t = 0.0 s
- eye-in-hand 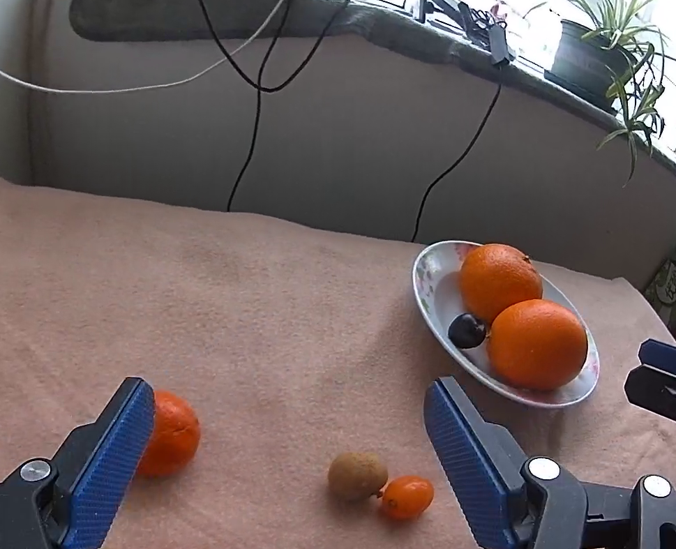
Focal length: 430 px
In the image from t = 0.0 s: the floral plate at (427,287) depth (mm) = 329
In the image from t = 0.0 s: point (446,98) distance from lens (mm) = 474
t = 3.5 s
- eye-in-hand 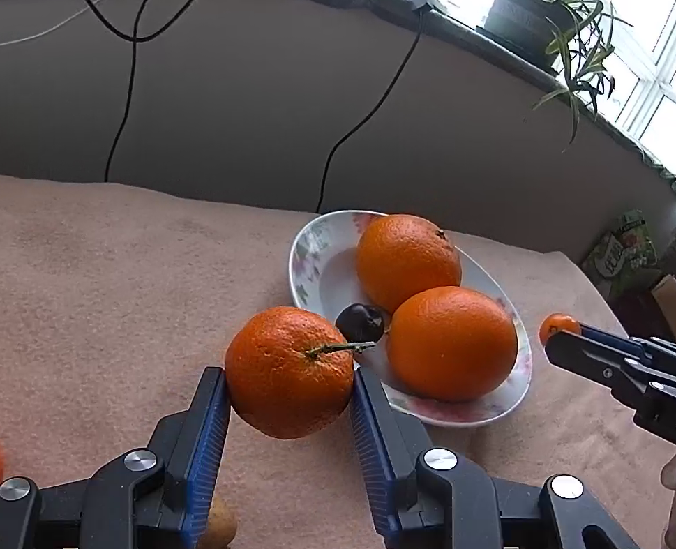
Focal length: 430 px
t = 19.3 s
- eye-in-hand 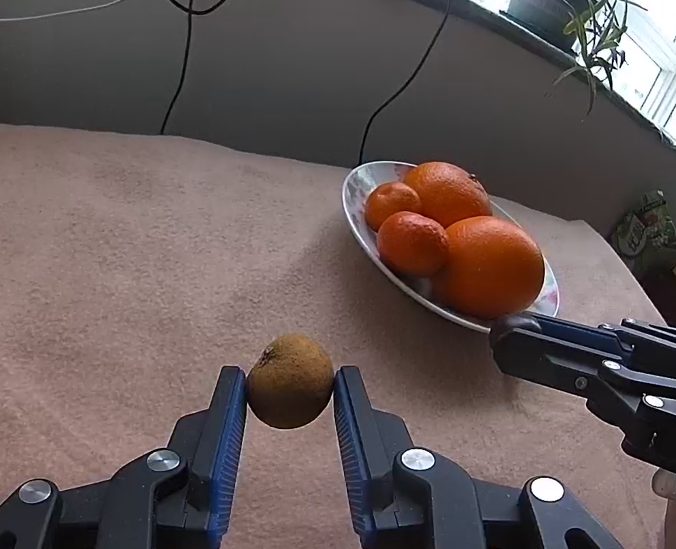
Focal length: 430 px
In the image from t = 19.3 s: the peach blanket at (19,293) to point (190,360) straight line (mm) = 96
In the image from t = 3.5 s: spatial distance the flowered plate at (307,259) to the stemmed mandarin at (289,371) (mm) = 167
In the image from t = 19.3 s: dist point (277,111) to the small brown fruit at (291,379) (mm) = 415
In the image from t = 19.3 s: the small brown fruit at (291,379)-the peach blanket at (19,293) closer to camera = small brown fruit
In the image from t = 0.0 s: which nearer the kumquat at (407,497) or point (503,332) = kumquat at (407,497)
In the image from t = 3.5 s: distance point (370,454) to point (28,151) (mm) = 454
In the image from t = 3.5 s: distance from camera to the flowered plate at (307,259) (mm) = 266
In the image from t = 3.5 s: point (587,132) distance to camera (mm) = 598
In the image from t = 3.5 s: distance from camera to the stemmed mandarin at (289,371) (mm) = 103
